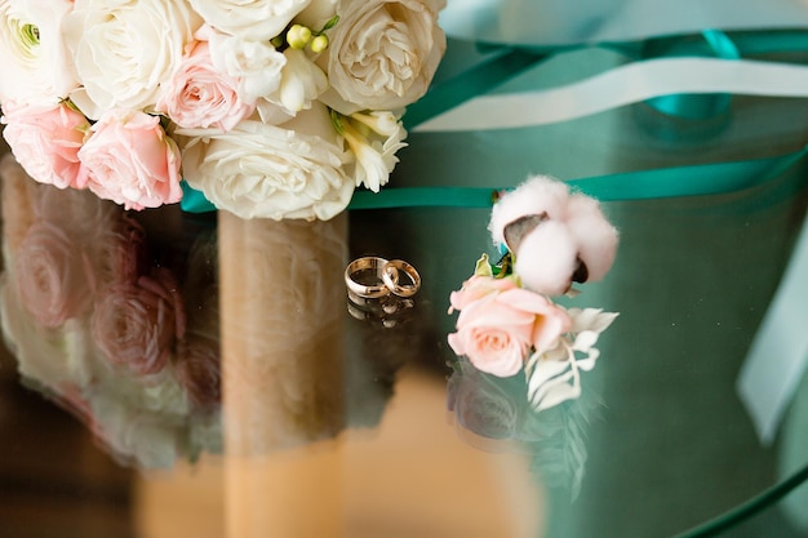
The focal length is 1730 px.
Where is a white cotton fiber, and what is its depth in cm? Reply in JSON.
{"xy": [555, 234], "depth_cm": 70.1}
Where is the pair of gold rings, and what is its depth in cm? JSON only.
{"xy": [381, 278], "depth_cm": 78.2}
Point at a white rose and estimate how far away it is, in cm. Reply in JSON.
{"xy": [270, 168], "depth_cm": 75.6}
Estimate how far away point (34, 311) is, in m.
0.75
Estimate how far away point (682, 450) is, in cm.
67.1
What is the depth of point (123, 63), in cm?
73.3
